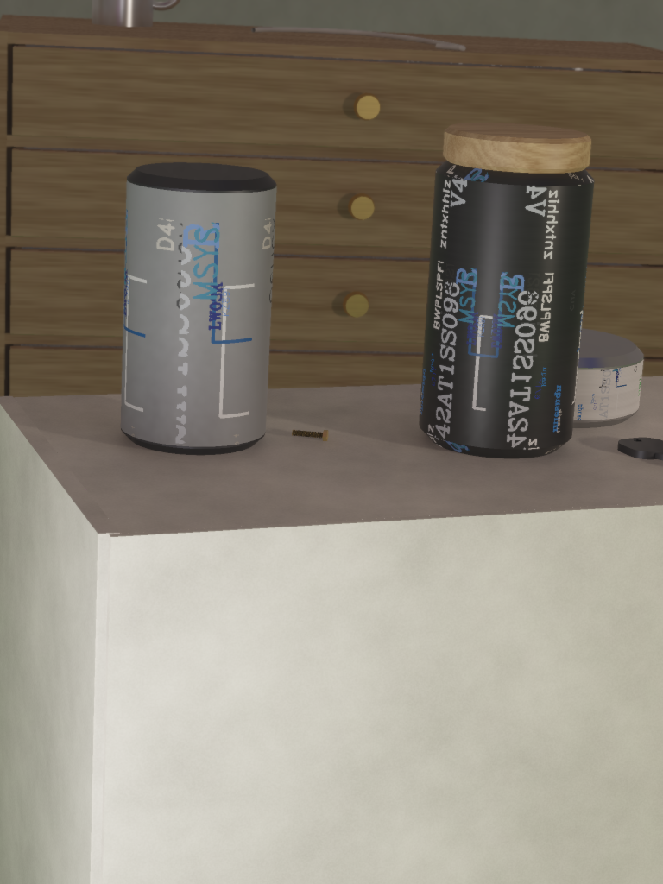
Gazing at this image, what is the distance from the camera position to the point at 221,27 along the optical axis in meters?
2.23

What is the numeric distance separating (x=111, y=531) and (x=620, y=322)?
1.43 m

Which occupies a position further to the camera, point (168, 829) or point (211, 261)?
point (211, 261)

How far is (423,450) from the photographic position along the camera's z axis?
89.1 centimetres

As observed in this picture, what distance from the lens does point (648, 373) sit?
6.980ft

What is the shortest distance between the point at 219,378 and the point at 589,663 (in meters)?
0.20

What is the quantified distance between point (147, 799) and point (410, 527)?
15.2cm

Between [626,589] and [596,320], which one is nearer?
[626,589]

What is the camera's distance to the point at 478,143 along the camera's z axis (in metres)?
0.85

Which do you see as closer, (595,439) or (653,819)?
(653,819)

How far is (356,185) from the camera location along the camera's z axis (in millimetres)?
2027

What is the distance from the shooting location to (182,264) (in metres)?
0.84

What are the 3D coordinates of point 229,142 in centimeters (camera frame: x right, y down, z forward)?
(-10.5, -30.7, 199.7)

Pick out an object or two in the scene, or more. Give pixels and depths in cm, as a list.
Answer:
- bolt (312, 434): 89.7 cm
- can (197, 306): 84.0 cm

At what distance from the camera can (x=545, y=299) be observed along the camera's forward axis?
0.86 metres

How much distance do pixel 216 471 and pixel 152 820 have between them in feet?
0.50

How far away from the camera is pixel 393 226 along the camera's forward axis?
2044 millimetres

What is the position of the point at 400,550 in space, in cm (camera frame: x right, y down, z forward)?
(2.8, 4.4, 78.8)
